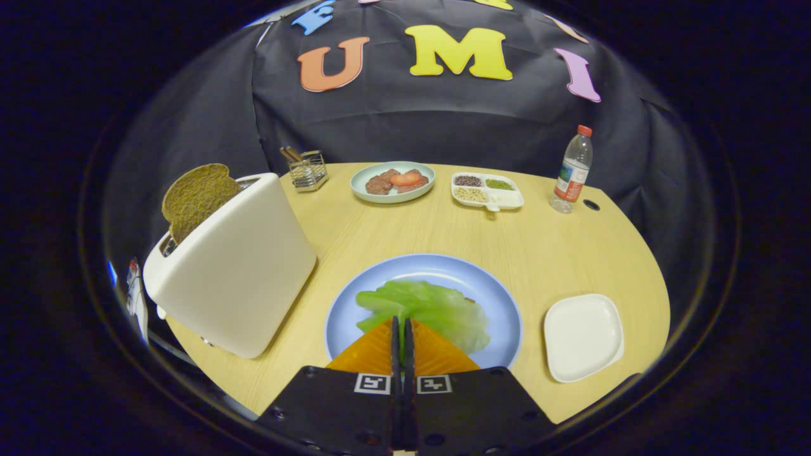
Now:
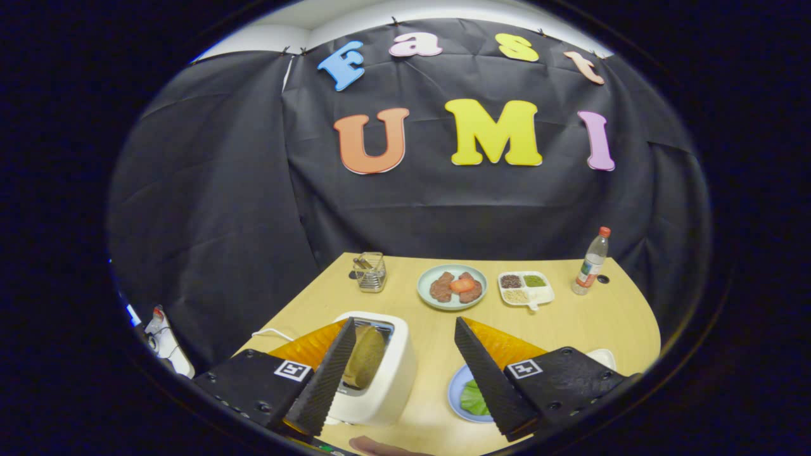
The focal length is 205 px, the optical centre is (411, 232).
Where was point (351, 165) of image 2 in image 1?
[309, 86]
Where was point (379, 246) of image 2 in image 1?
[332, 154]
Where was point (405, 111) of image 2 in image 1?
[366, 39]
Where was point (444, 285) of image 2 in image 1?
[384, 179]
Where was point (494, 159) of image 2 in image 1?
[456, 71]
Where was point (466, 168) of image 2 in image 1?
[425, 79]
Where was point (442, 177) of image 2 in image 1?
[400, 86]
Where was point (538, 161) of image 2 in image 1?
[508, 76]
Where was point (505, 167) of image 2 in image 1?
[470, 79]
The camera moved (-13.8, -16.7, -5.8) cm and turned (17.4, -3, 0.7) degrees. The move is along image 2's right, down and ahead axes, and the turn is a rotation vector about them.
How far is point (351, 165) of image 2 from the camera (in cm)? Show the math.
Match in image 1: (309, 86)
Lens distortion: too large to triangulate
Depth by eye ≈ 80.8 cm
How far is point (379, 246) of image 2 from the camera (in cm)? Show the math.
Match in image 1: (332, 154)
Lens distortion: too large to triangulate
Depth by eye ≈ 90.4 cm
